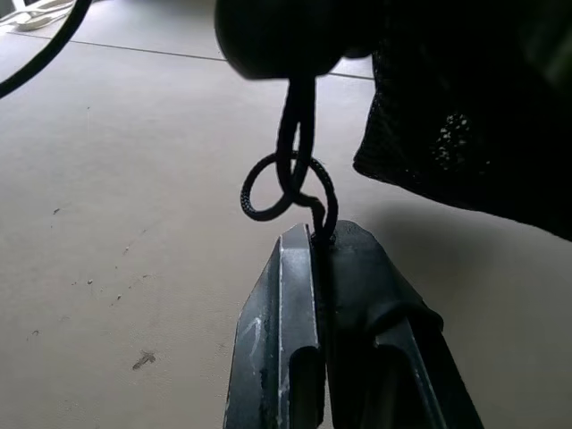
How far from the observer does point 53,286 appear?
155mm

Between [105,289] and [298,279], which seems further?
[105,289]

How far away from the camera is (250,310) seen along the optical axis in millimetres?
65

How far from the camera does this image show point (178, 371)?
0.12m

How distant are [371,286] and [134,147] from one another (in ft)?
0.64

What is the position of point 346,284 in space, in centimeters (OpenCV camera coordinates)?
(1.3, 1.4, 6.8)

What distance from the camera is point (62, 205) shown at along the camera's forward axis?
0.19 meters

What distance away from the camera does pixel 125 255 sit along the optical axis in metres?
0.16

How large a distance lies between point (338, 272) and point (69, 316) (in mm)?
125

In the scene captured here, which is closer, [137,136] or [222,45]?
[222,45]

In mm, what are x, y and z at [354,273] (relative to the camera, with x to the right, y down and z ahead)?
(14, 12, 69)

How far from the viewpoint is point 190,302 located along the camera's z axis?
139 millimetres

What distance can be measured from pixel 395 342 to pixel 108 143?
0.22m

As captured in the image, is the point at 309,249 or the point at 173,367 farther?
the point at 173,367

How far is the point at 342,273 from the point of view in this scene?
0.07 m

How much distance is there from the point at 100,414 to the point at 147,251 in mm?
67

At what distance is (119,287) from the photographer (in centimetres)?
14.9

